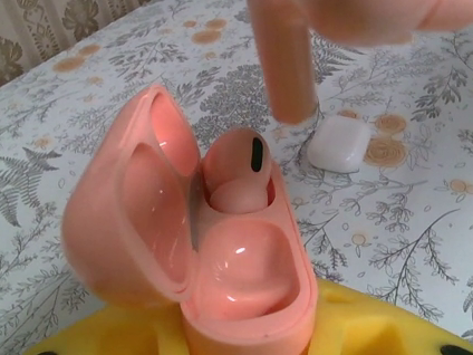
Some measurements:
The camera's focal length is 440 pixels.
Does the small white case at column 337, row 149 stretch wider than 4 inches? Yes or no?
no
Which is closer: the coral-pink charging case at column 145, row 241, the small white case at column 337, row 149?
the coral-pink charging case
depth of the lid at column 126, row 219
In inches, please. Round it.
2 inches
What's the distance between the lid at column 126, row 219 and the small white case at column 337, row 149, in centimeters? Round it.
31 centimeters
